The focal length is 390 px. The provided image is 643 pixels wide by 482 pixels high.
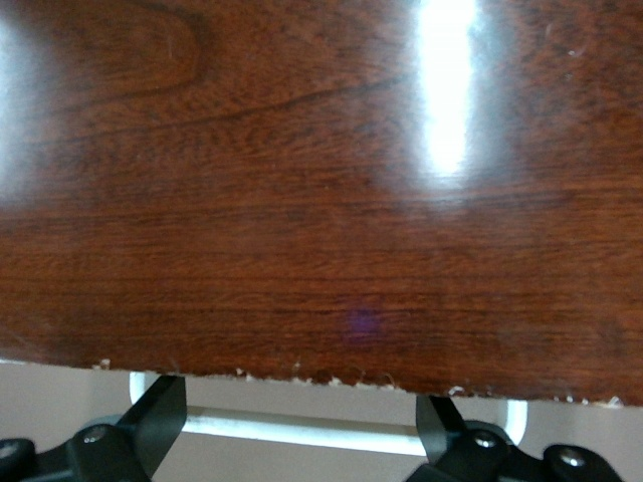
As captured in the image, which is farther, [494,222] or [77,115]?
[77,115]

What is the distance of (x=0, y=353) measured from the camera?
123 mm

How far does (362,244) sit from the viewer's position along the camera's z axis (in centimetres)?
11.0

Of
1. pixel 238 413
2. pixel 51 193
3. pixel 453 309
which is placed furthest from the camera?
pixel 238 413

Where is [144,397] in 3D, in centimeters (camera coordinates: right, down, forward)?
(-5.9, 5.0, 12.6)

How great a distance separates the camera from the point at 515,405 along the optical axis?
150mm

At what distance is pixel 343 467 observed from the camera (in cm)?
30.1

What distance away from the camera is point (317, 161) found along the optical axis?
0.379 feet

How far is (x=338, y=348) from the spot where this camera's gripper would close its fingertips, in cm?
6.7

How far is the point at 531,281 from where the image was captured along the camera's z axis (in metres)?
0.102

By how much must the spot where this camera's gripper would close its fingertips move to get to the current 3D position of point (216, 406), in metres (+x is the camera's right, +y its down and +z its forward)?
(-0.045, 0.021, 0.036)

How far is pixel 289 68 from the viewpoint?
121 millimetres

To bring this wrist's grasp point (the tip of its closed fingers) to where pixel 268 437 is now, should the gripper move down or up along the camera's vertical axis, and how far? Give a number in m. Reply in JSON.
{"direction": "down", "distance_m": 0.019}

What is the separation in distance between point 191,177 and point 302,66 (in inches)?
1.92

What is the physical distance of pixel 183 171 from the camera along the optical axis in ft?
0.399

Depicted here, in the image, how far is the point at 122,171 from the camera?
0.125 meters

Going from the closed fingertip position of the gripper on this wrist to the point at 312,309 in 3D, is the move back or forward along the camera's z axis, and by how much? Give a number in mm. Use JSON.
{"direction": "back", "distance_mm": 54}

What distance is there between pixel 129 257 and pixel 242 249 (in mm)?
37

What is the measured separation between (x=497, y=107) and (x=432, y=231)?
4.0 centimetres

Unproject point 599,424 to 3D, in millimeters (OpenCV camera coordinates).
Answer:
(198, 129, 279)

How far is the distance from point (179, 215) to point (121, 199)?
0.021m

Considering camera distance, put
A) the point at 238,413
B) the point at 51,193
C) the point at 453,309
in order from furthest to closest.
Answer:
1. the point at 238,413
2. the point at 51,193
3. the point at 453,309

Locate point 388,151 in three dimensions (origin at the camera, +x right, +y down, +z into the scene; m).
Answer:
(0.018, -0.027, 0.113)

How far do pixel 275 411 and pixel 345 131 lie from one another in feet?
0.477

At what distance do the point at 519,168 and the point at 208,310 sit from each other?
3.82 inches

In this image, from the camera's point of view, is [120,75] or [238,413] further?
[238,413]

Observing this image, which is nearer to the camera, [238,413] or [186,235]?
[186,235]
